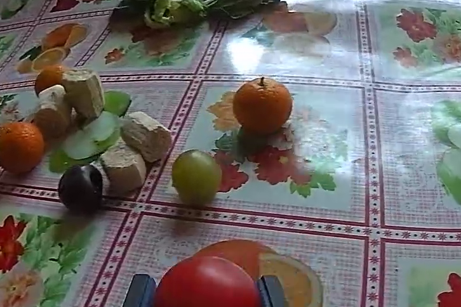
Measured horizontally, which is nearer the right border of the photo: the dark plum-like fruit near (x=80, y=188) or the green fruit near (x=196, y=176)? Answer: the green fruit
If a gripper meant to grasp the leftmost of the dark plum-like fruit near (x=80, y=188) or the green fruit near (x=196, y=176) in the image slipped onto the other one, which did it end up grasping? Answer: the green fruit
